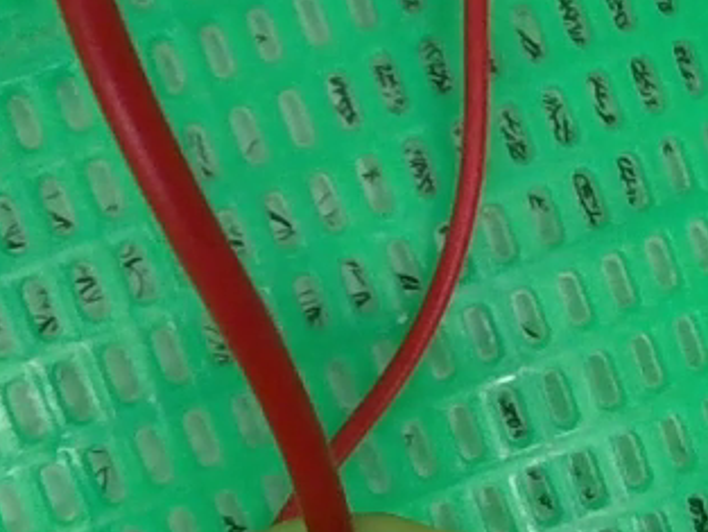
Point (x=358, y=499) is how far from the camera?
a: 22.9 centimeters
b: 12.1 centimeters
b: 12.1 centimeters

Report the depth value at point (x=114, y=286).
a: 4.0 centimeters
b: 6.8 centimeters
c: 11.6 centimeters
c: 11.6 centimeters

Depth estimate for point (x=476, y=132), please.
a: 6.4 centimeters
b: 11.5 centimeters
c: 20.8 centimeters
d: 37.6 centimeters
b: 11.5 centimeters

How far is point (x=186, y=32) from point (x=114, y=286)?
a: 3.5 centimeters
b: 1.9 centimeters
a: 3.5 centimeters

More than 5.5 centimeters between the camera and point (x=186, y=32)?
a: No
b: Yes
b: Yes

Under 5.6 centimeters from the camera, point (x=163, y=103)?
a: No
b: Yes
a: No

